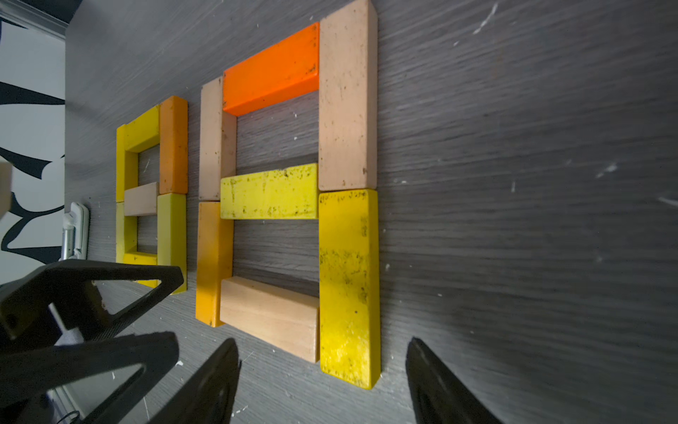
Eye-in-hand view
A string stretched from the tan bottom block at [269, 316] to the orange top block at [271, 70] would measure fifteen centimetres.
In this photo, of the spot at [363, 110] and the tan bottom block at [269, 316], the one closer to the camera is the spot at [363, 110].
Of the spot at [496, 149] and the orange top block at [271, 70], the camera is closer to the spot at [496, 149].
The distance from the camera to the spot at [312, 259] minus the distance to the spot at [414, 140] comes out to three centimetres.
